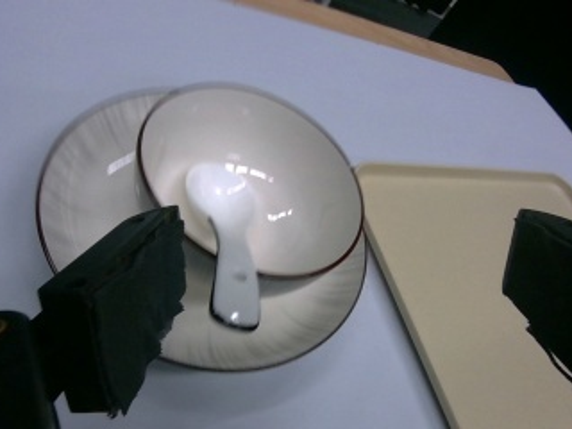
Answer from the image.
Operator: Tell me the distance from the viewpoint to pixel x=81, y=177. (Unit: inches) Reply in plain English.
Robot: Pixel x=81, y=177 is at a depth of 8.1 in.
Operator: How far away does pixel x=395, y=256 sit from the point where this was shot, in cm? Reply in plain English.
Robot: Pixel x=395, y=256 lies at roughly 29.3 cm from the camera.
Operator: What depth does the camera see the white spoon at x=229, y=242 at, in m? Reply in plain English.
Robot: The z-distance from the camera to the white spoon at x=229, y=242 is 0.157 m.
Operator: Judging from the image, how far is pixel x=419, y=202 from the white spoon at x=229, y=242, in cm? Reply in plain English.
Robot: The vector from pixel x=419, y=202 to the white spoon at x=229, y=242 has a length of 23.6 cm.
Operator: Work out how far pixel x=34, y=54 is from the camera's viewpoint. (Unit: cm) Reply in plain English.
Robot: In camera coordinates, pixel x=34, y=54 has a depth of 26.1 cm.
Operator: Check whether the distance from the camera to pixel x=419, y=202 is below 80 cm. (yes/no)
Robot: yes
